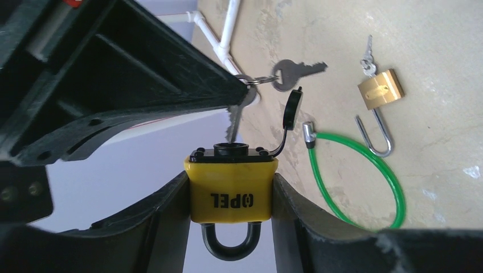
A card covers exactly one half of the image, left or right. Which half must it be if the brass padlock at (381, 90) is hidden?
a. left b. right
b.
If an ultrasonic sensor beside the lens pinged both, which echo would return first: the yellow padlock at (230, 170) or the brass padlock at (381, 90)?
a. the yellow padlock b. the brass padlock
a.
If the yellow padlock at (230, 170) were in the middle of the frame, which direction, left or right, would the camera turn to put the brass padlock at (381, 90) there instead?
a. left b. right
b.
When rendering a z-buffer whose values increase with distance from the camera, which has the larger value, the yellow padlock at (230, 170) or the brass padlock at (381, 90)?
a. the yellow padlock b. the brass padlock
b.
